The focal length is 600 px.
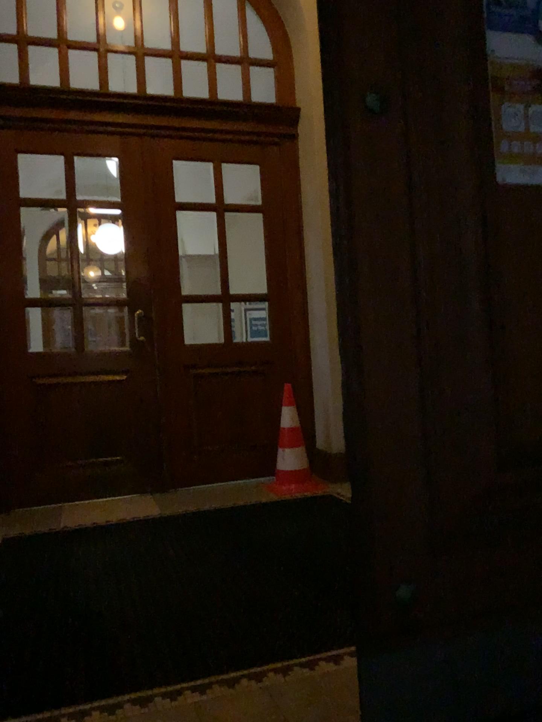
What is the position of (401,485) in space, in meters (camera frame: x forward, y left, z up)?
(1.32, -0.29, -0.29)

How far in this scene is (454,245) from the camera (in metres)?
1.38

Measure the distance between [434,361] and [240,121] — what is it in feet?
12.2

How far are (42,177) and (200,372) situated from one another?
1.78m

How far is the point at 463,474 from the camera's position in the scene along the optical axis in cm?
135

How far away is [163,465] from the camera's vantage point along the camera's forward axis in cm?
438

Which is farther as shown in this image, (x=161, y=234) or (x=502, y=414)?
(x=161, y=234)

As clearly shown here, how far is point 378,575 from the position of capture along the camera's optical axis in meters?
1.27

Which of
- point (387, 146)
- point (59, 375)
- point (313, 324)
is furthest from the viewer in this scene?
point (313, 324)

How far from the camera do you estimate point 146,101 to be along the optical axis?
4379 millimetres

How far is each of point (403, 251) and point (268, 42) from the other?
4011 mm

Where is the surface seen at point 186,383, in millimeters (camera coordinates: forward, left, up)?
(4473, 624, -228)

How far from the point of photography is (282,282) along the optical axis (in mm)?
4688

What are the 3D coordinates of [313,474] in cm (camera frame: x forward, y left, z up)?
(461, -34, -93)

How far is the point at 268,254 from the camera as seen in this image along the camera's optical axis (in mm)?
4762

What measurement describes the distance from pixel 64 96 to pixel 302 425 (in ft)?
9.80

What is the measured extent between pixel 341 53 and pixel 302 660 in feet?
5.31

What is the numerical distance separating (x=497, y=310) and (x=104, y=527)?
2.76 m

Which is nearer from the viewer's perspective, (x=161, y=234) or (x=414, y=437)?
(x=414, y=437)

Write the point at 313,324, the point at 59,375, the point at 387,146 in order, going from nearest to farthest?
the point at 387,146, the point at 59,375, the point at 313,324

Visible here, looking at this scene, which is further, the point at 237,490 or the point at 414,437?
the point at 237,490

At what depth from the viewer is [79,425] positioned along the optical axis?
13.9 feet

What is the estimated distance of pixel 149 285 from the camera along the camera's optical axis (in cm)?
441
